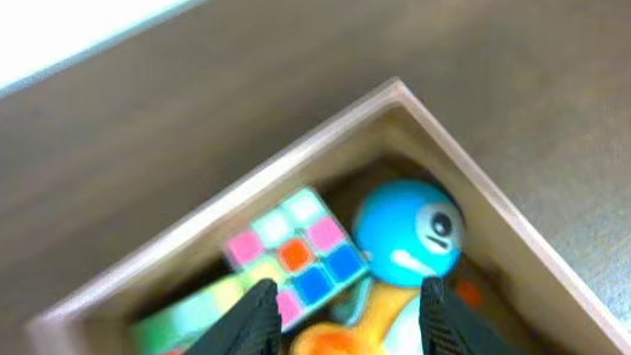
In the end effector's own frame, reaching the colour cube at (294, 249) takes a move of 3.0 centimetres left, 6.2 centimetres down and 9.5 centimetres forward.
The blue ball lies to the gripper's right.
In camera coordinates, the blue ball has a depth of 19.6 centimetres.
